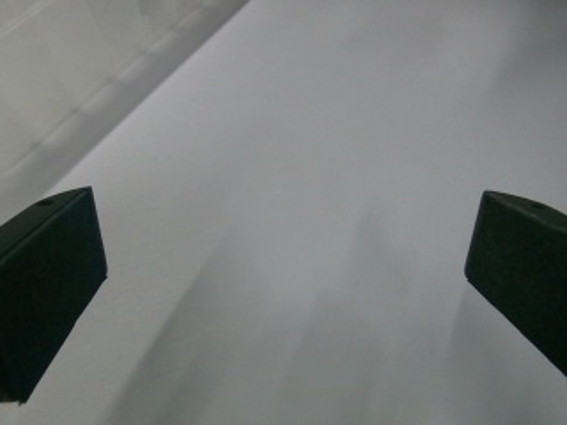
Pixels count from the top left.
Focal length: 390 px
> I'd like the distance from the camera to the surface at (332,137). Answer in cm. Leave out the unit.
16.9
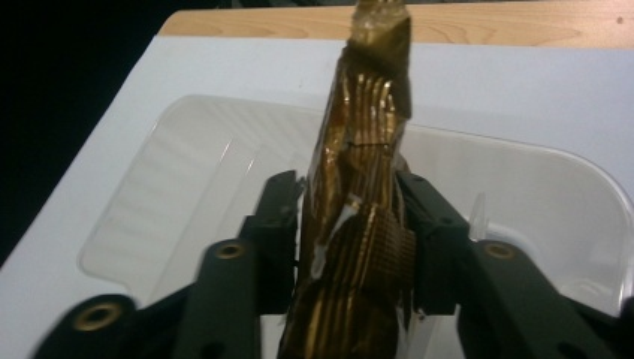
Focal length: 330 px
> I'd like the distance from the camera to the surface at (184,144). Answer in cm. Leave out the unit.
22.4
